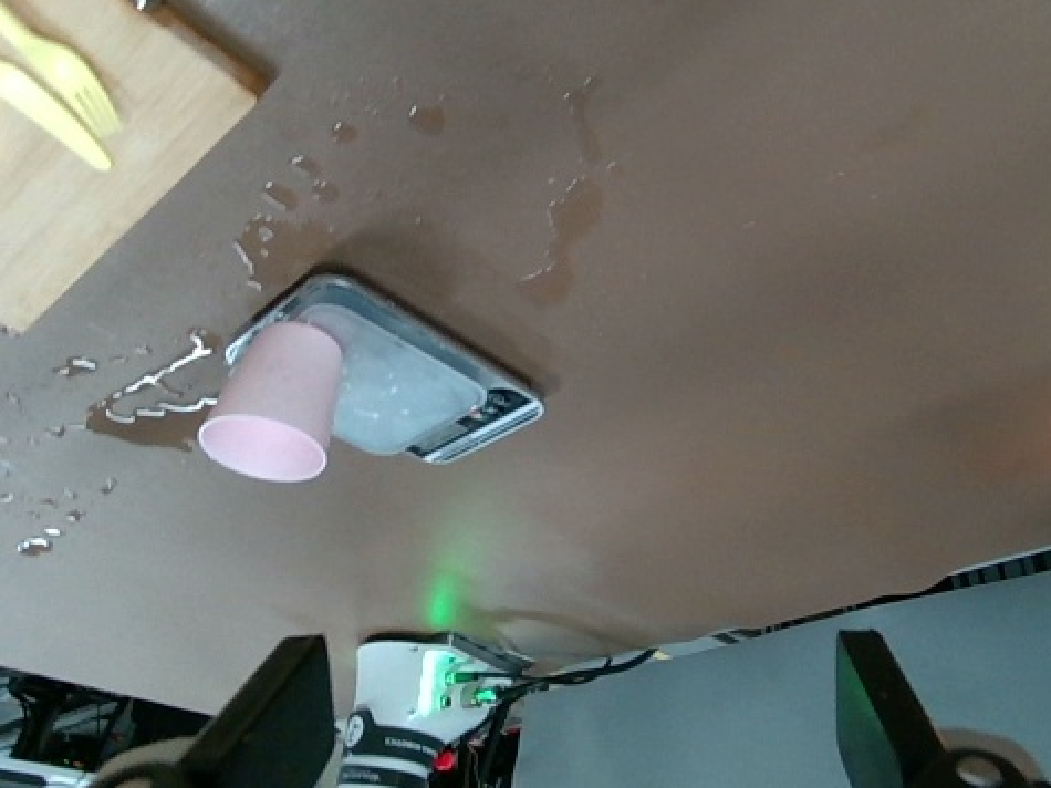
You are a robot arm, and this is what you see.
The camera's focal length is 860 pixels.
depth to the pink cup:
52.0cm
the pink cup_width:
6.7cm
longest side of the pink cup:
10.1cm
